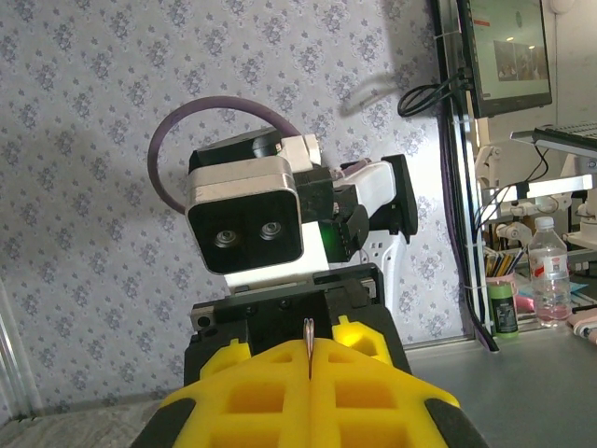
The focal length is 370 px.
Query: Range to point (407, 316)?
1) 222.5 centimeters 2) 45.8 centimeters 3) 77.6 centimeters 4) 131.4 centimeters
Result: 3)
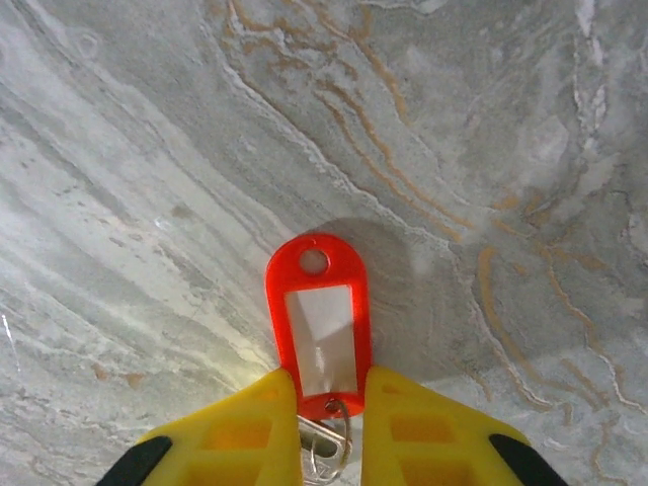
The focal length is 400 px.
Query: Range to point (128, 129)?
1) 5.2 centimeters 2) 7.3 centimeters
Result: 2)
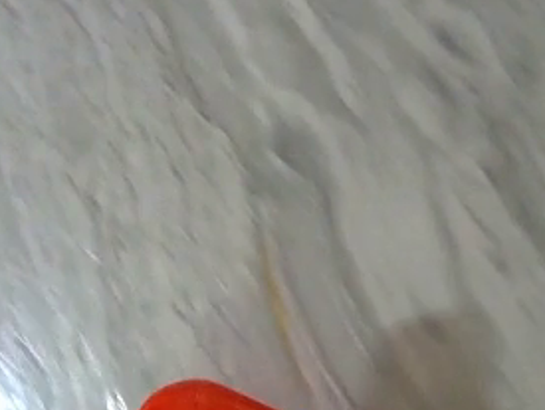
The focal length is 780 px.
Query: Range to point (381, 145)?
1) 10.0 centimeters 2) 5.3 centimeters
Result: 1)
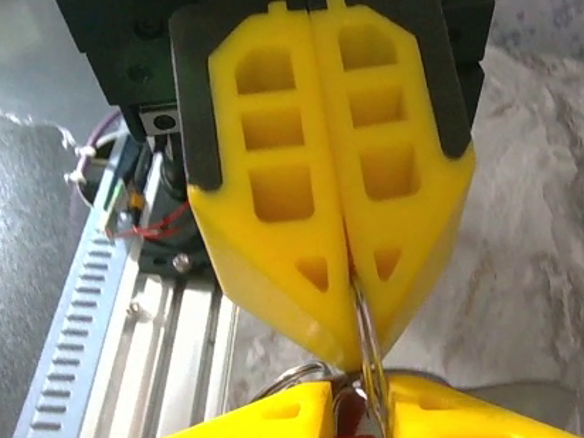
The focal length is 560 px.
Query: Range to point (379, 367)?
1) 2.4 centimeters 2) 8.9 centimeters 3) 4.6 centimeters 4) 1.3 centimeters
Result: 2)
